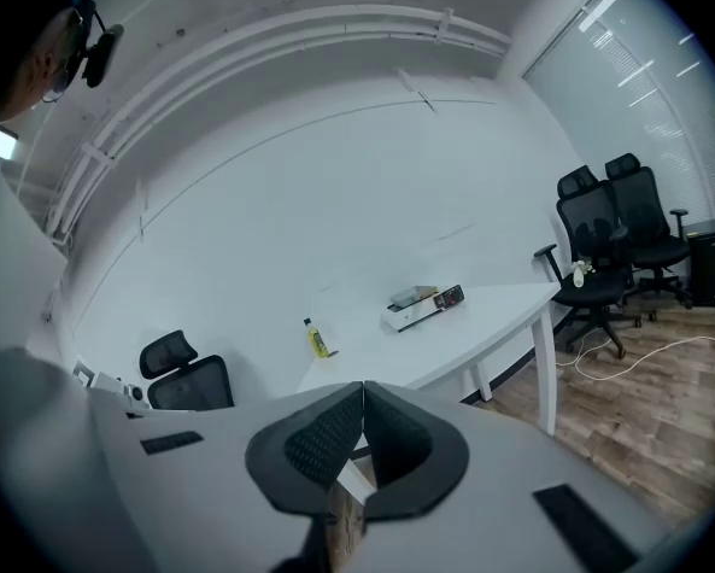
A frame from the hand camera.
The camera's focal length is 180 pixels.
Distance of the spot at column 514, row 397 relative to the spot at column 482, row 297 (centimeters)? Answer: Approx. 82.1 cm.
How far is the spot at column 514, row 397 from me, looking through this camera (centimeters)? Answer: Approx. 81.6 cm.
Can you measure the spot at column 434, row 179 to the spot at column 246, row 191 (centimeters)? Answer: Approx. 117.4 cm.
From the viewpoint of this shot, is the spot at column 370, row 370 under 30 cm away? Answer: No.
